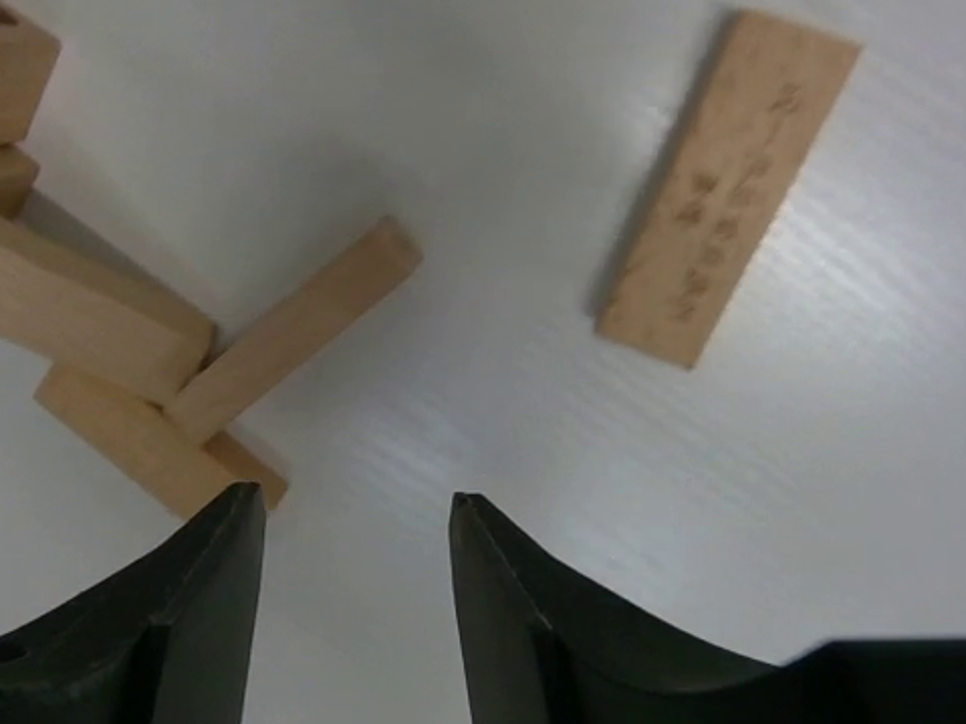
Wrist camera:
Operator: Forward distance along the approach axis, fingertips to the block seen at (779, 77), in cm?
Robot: 7.2cm
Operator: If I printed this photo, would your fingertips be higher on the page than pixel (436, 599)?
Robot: yes
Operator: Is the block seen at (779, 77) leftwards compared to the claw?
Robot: no
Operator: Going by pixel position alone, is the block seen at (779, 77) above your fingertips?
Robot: yes
